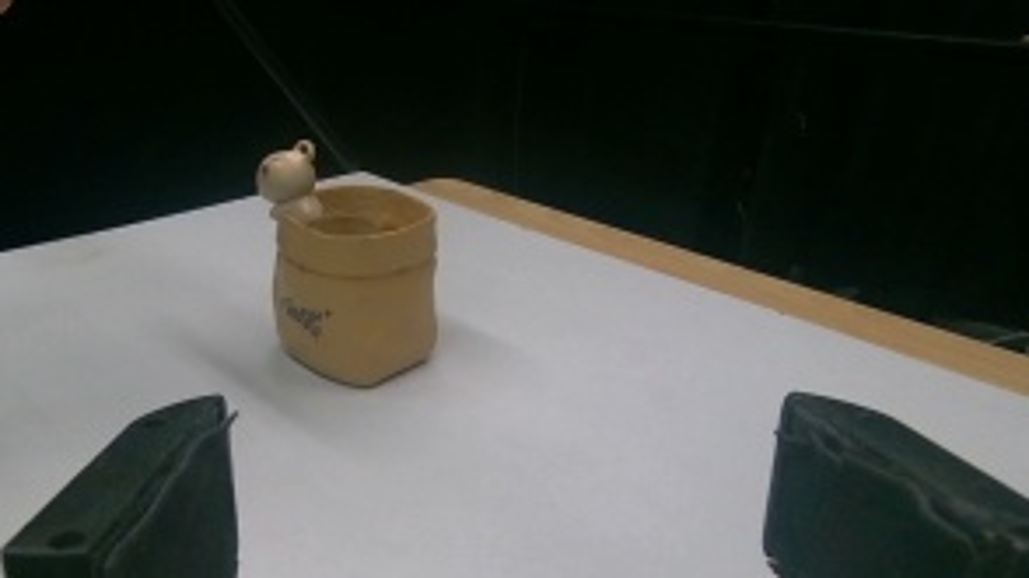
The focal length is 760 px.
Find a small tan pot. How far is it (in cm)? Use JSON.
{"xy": [355, 264], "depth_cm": 33.6}
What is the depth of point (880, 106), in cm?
165.3
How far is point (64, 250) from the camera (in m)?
0.52
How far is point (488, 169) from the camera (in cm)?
156.6
